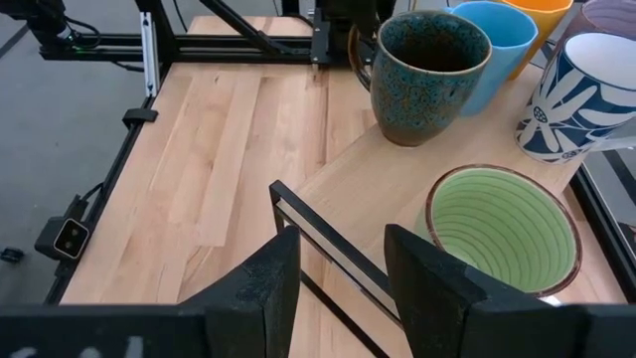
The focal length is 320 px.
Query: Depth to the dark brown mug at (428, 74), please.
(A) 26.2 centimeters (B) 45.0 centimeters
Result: (A) 26.2 centimeters
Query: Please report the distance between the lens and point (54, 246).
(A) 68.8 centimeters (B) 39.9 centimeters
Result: (B) 39.9 centimeters
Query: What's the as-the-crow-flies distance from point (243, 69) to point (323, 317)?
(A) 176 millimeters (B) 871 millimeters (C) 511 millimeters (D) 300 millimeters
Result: (C) 511 millimeters
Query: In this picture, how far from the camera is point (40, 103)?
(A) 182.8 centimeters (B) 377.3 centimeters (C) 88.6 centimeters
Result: (A) 182.8 centimeters
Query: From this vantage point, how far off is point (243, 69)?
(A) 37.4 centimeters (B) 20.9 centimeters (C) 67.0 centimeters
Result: (C) 67.0 centimeters
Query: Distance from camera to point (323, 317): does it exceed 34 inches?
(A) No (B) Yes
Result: (A) No
